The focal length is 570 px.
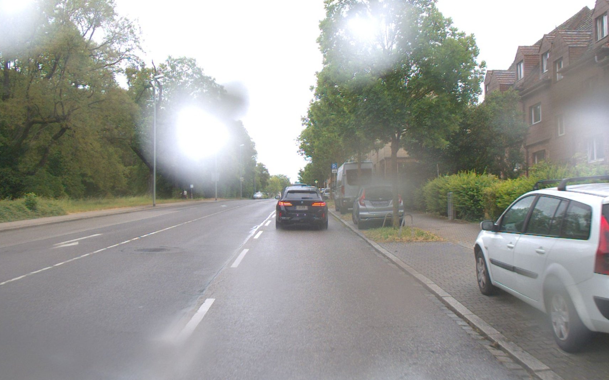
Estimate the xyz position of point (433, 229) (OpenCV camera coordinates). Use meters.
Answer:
(4.10, 1.20, 18.26)

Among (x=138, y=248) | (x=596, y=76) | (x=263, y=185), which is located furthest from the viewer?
(x=596, y=76)

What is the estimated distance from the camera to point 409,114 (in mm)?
17104

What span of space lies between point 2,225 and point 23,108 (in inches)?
853

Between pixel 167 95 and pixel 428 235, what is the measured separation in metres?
67.0

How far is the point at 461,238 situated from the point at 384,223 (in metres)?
4.57

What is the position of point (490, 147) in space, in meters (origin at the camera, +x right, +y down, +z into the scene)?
(8.75, -1.89, 26.88)

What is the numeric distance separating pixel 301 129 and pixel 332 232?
39504 mm

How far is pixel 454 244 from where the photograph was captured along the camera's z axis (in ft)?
46.3

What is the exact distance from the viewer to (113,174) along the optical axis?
46104 mm

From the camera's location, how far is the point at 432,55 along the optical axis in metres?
16.4

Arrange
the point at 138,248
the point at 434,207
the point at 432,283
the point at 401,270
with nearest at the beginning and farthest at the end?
the point at 432,283 → the point at 401,270 → the point at 138,248 → the point at 434,207

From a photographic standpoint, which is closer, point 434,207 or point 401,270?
point 401,270

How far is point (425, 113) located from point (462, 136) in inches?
512

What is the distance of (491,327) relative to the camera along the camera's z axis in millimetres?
6473

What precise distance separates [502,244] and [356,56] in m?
12.3

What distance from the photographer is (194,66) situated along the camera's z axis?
79678 millimetres

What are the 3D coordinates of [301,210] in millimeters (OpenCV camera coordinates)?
(-103, 681, 19611)

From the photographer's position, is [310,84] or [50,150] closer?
[310,84]

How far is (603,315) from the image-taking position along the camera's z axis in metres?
4.84

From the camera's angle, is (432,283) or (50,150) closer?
(432,283)

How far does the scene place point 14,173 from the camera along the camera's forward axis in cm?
4699

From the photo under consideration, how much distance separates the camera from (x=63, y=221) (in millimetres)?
26950
